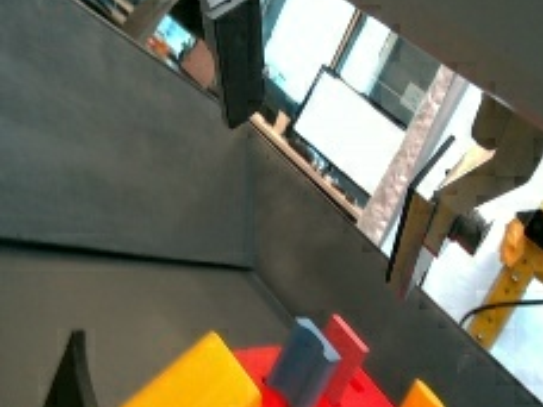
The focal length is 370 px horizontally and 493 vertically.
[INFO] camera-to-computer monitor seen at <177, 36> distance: 3.767 meters
